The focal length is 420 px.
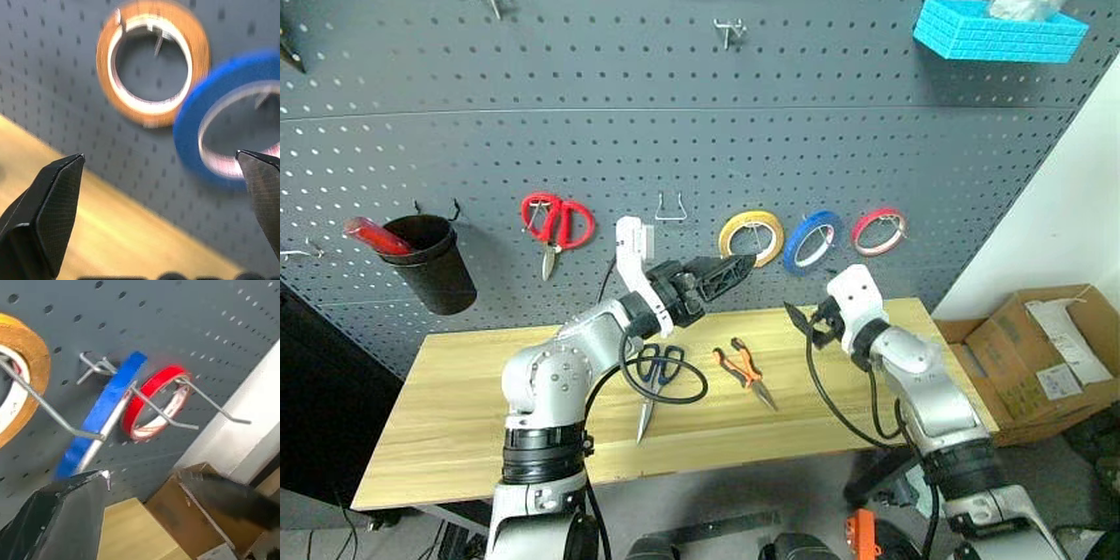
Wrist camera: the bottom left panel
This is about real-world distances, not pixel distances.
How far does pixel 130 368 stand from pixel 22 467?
0.400ft

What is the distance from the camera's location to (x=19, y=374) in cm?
24.4

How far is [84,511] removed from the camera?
0.301ft

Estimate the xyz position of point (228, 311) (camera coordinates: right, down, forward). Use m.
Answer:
(0.085, -0.105, 0.406)

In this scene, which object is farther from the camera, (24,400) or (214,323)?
(214,323)

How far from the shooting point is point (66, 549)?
8.0cm

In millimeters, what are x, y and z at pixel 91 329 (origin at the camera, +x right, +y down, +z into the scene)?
(-30, -57, 284)

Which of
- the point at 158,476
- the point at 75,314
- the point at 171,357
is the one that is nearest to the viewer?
the point at 75,314

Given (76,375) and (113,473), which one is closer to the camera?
(76,375)

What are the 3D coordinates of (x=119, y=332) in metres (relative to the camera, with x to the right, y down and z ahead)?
(-0.013, -0.061, 0.305)

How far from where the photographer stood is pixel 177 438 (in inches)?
22.24

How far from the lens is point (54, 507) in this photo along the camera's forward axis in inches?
3.15

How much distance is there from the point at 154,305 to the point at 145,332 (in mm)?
24

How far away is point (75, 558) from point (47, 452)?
0.28 metres

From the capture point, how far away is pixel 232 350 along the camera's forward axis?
486mm

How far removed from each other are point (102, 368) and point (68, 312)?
0.213 ft

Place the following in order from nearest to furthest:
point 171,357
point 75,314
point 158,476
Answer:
1. point 75,314
2. point 171,357
3. point 158,476

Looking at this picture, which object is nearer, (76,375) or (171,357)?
(76,375)

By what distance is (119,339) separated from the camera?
1.019 ft

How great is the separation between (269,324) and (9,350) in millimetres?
371

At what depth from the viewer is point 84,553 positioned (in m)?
0.09
